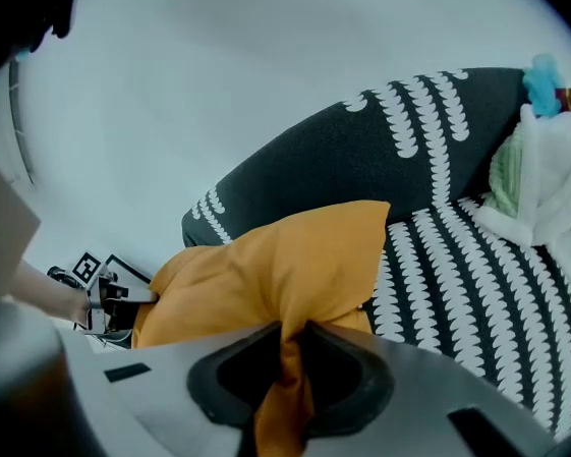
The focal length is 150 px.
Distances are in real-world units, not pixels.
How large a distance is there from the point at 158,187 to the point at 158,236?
17.65 inches

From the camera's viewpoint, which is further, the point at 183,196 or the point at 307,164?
the point at 183,196

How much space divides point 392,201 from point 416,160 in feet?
0.359

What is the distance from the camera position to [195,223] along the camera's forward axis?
576mm

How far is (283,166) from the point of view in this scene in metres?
0.372

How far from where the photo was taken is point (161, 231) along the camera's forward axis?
0.801 meters

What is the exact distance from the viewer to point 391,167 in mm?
286

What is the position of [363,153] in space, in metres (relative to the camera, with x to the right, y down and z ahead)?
(0.167, -0.167, 0.296)

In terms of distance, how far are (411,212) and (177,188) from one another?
0.804m

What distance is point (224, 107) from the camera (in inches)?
13.75

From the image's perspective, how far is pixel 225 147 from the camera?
1.397 ft

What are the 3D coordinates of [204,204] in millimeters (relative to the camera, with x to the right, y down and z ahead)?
(-290, -90, 522)

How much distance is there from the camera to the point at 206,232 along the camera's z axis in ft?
1.891

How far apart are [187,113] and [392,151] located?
0.548 metres

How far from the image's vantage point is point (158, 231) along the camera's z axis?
815mm

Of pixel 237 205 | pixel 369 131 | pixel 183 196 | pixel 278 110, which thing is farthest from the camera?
pixel 183 196

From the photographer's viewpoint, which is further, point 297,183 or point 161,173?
point 161,173

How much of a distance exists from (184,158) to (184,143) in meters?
0.055

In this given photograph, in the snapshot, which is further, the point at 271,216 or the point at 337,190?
the point at 271,216

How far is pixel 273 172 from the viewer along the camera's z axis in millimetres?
386

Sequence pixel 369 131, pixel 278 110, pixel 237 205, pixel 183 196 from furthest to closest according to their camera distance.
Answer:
pixel 183 196, pixel 237 205, pixel 278 110, pixel 369 131

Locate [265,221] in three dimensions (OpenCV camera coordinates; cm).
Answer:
(-6.1, -2.1, 45.8)

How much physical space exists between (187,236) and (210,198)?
265 mm
